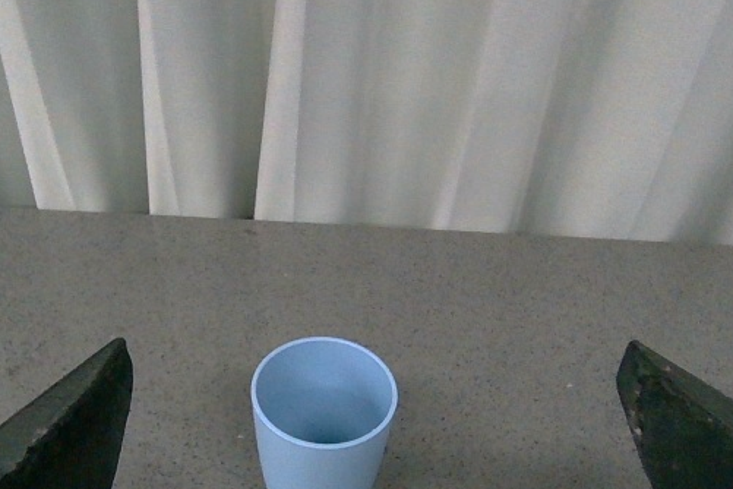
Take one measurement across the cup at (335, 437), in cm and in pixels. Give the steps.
Actual size ≈ 6.7 cm
Opposite edges: (256, 437), (386, 437)
Size in pixels = 386 − 256 = 130 px
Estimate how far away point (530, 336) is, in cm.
51.0
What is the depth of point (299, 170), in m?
0.627
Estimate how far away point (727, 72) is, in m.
0.556
